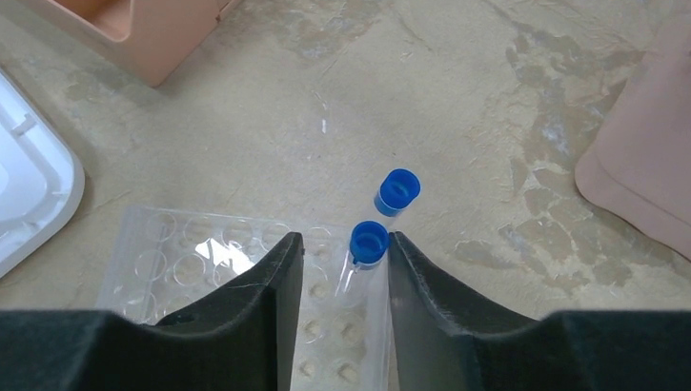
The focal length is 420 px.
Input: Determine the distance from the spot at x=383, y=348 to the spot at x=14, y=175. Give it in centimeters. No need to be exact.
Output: The distance is about 23 cm.
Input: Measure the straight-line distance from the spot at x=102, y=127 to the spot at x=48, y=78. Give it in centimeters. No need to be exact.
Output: 6 cm or so.
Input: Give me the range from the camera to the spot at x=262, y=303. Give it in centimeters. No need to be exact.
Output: I'd estimate 9 cm.
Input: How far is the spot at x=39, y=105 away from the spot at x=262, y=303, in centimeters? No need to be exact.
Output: Close to 27 cm.
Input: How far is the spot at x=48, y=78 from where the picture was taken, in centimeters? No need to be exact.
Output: Depth: 27 cm.
